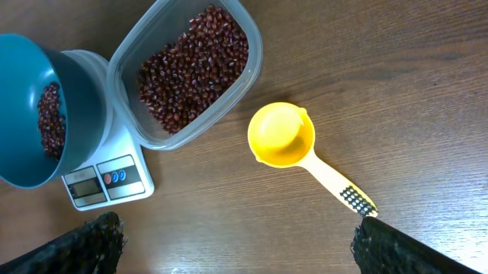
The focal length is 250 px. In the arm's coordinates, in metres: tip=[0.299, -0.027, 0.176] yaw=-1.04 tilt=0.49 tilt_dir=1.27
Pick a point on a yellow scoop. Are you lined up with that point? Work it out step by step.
Yellow scoop: pixel (280, 130)
Going straight down, the gripper lands at: (296, 161)
Offset right in the picture ~ -0.017 m
Offset up in the picture ~ 0.030 m
Picture right, in the arm's axes = (cos(yaw), sin(yaw)) = (cos(-1.04), sin(-1.04)) = (0.506, -0.862)
Picture up, in the arm's axes = (-sin(yaw), cos(yaw)) = (0.862, 0.506)
Move = offset right * picture right + offset up * picture up = -0.017 * (0.506, -0.862) + 0.030 * (0.862, 0.506) = (0.017, 0.030) m
Target = tip + move = (0.299, -0.027) + (0.017, 0.030) = (0.316, 0.003) m
Distance to move = sqrt(0.017**2 + 0.030**2) = 0.034 m
Lined up (within 0.02 m)? 0.034 >= 0.02, so no
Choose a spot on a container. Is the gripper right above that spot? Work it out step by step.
Container: pixel (163, 23)
Going straight down, the gripper lands at: (296, 161)
Offset right in the picture ~ -0.125 m
Offset up in the picture ~ 0.134 m
Picture right, in the arm's axes = (cos(yaw), sin(yaw)) = (cos(-1.04), sin(-1.04)) = (0.506, -0.862)
Picture up, in the arm's axes = (-sin(yaw), cos(yaw)) = (0.862, 0.506)
Move = offset right * picture right + offset up * picture up = -0.125 * (0.506, -0.862) + 0.134 * (0.862, 0.506) = (0.052, 0.176) m
Target = tip + move = (0.299, -0.027) + (0.052, 0.176) = (0.351, 0.149) m
Distance to move = sqrt(0.052**2 + 0.176**2) = 0.184 m
Lined up (within 0.02 m)? 0.184 >= 0.02, so no
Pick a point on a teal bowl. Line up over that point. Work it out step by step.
Teal bowl: pixel (34, 65)
Going straight down, the gripper lands at: (296, 161)
Offset right in the picture ~ -0.324 m
Offset up in the picture ~ 0.106 m
Picture right, in the arm's axes = (cos(yaw), sin(yaw)) = (cos(-1.04), sin(-1.04)) = (0.506, -0.862)
Picture up, in the arm's axes = (-sin(yaw), cos(yaw)) = (0.862, 0.506)
Move = offset right * picture right + offset up * picture up = -0.324 * (0.506, -0.862) + 0.106 * (0.862, 0.506) = (-0.073, 0.333) m
Target = tip + move = (0.299, -0.027) + (-0.073, 0.333) = (0.226, 0.306) m
Distance to move = sqrt((-0.073)**2 + 0.333**2) = 0.341 m
Lined up before the move (within 0.02 m)? 0.341 >= 0.02, so no
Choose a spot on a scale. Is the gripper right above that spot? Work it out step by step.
Scale: pixel (110, 181)
Going straight down, the gripper lands at: (296, 161)
Offset right in the picture ~ -0.253 m
Offset up in the picture ~ -0.048 m
Picture right, in the arm's axes = (cos(yaw), sin(yaw)) = (cos(-1.04), sin(-1.04)) = (0.506, -0.862)
Picture up, in the arm's axes = (-sin(yaw), cos(yaw)) = (0.862, 0.506)
Move = offset right * picture right + offset up * picture up = -0.253 * (0.506, -0.862) + (-0.048) * (0.862, 0.506) = (-0.169, 0.194) m
Target = tip + move = (0.299, -0.027) + (-0.169, 0.194) = (0.130, 0.167) m
Distance to move = sqrt((-0.169)**2 + 0.194**2) = 0.257 m
Lined up (within 0.02 m)? 0.257 >= 0.02, so no
